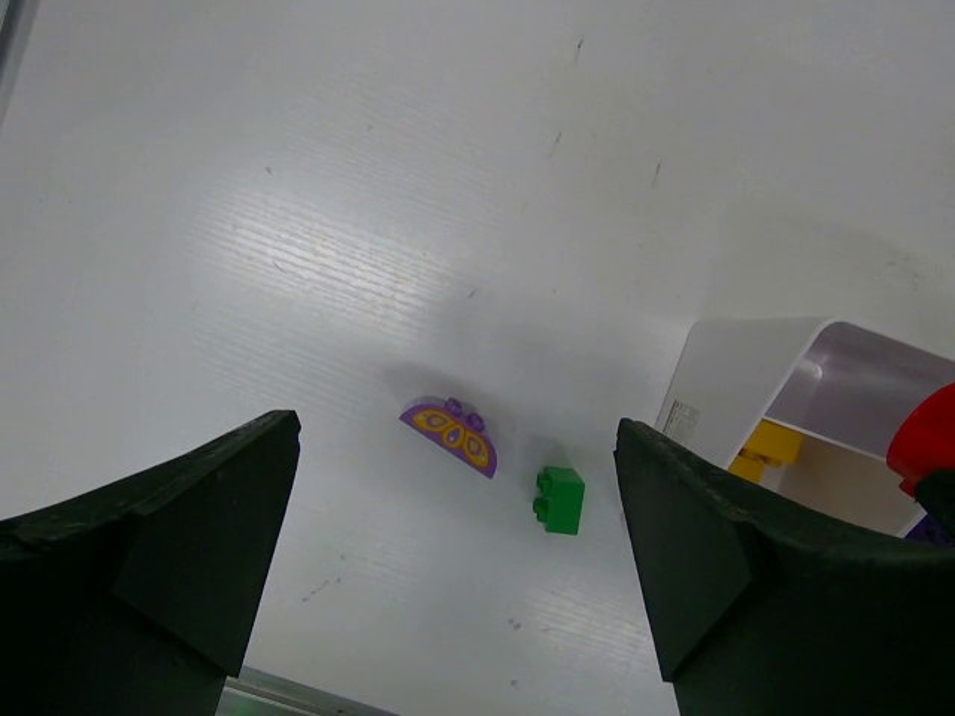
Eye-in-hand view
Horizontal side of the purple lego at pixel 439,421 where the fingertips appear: right
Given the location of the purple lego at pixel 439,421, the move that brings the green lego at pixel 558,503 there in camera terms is 6.8 centimetres left, 4.8 centimetres up and 0.8 centimetres back.
